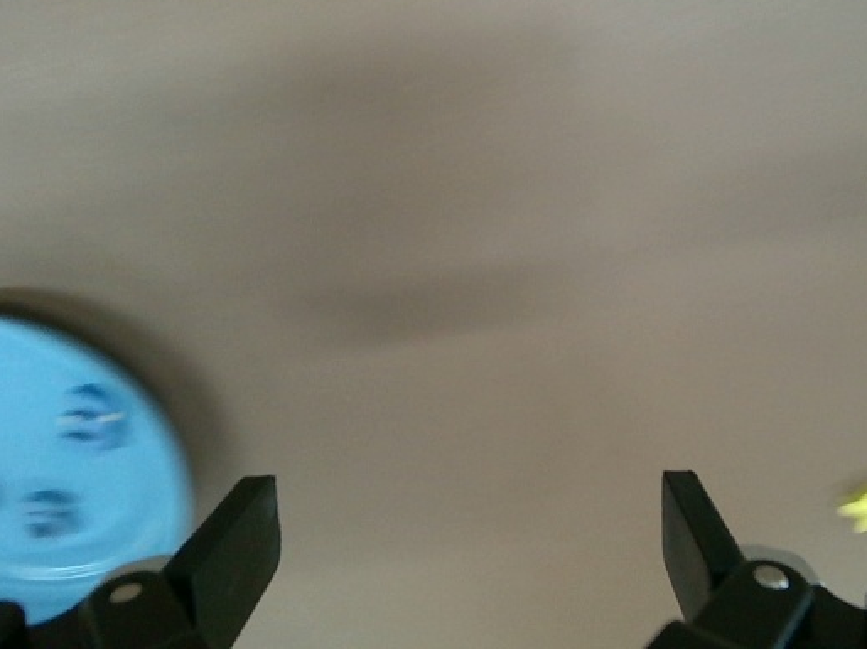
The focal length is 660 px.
Q1. Should a planner that only sees the right half of the picture be able to grasp the blue plate seen at (54, 514)?
A1. No

Q2. Which side of the blue plate seen at (54, 514) do I nudge, right or left, so it ends up closer to the middle of the image?
A2. Left

